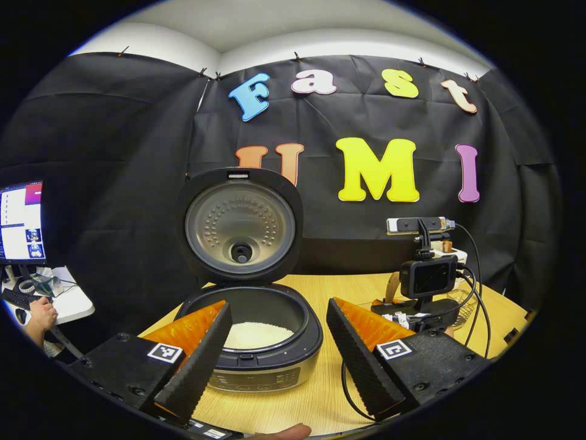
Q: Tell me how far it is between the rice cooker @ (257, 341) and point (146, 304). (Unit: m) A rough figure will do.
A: It comes to 0.74 meters.
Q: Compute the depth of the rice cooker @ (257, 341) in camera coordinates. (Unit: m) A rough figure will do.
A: Depth: 0.26 meters.
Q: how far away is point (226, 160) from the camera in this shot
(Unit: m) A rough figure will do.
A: Looks like 0.81 meters.
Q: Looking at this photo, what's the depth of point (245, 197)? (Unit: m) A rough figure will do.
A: Approximately 0.29 meters.
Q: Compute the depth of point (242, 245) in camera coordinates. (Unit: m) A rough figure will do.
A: About 0.32 meters from the camera.
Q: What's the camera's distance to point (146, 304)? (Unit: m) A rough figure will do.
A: Roughly 0.62 meters from the viewpoint.
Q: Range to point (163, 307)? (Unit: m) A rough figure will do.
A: Close to 0.70 meters.
